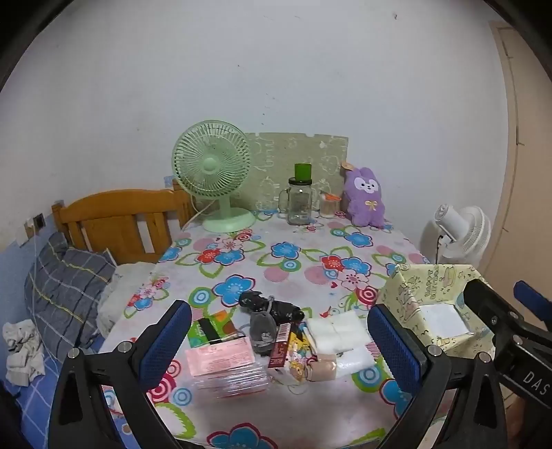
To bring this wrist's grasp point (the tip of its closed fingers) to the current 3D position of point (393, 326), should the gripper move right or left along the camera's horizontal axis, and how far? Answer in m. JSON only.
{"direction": "right", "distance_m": 0.051}

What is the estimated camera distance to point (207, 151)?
0.470 m

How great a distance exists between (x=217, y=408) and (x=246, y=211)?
60.5 centimetres

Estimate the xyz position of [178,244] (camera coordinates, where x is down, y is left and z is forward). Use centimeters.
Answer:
(0.8, 28.4, 55.6)

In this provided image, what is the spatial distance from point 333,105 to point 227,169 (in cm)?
44.5

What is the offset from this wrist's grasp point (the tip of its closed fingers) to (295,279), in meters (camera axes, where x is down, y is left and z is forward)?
(0.043, -0.035, 0.298)

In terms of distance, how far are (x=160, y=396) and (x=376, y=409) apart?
0.279m

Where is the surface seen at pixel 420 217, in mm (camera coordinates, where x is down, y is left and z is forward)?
(-108, -646, 812)

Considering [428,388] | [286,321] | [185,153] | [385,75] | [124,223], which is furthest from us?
[124,223]

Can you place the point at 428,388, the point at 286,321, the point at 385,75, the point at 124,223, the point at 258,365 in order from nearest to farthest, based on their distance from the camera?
the point at 428,388
the point at 258,365
the point at 286,321
the point at 385,75
the point at 124,223

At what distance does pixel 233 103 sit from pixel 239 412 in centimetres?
80.0

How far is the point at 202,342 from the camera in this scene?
0.264m

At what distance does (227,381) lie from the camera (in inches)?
8.36

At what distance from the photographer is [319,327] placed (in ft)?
0.939

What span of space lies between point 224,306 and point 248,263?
14.1 centimetres

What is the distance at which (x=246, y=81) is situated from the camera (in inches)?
22.28

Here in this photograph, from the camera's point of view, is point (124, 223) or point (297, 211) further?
point (124, 223)

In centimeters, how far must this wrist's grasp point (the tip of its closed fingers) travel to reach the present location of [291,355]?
14.1

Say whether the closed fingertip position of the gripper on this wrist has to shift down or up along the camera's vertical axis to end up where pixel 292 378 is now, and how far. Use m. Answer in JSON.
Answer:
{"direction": "down", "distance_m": 0.129}

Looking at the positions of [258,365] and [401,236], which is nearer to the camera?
[258,365]

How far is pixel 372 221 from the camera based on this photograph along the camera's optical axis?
2.147 ft

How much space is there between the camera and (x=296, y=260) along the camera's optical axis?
48.9 centimetres

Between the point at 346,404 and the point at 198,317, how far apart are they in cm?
27.1

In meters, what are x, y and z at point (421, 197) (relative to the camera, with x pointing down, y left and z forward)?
(-0.194, -0.626, 0.767)

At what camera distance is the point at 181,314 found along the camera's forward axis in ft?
0.301

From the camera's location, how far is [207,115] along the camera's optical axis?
0.617m

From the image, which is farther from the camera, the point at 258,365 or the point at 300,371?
the point at 258,365
